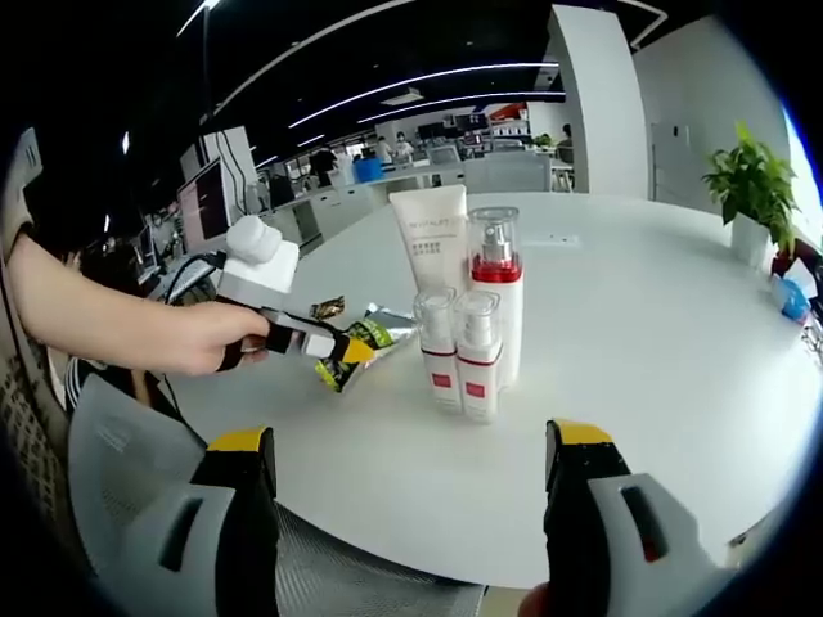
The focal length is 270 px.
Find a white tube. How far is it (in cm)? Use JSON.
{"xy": [430, 215], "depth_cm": 19.5}
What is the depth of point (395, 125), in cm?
454.3
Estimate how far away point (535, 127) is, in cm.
391.8
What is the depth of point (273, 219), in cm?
303.2
